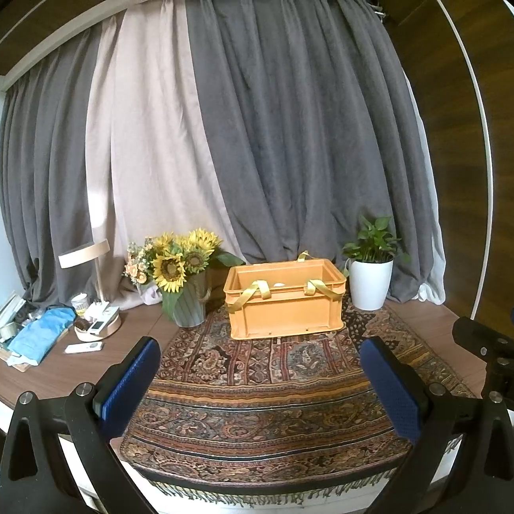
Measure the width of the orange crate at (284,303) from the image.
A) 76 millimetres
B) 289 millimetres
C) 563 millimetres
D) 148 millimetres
B
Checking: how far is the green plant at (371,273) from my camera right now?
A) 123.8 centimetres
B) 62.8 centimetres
B
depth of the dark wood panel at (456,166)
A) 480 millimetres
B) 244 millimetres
A
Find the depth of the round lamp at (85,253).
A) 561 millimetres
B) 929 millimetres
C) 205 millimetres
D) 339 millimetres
A
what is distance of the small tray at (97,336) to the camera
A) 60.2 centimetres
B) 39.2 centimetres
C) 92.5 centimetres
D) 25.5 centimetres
A
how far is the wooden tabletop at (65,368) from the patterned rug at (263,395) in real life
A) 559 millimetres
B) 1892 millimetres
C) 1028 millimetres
A
